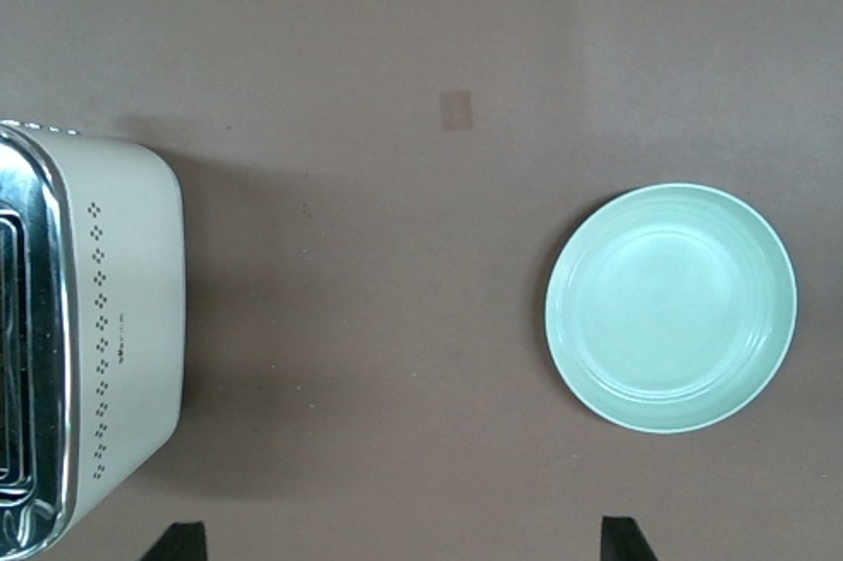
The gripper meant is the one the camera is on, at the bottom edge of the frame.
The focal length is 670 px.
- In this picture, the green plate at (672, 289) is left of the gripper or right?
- right
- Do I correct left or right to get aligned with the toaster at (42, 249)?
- left
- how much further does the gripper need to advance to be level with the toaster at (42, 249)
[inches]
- approx. 7.4 in
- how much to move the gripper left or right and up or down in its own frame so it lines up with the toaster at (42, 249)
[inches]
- 8.0 in left, 2.5 in up
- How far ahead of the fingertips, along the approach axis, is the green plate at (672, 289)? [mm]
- approx. 374 mm
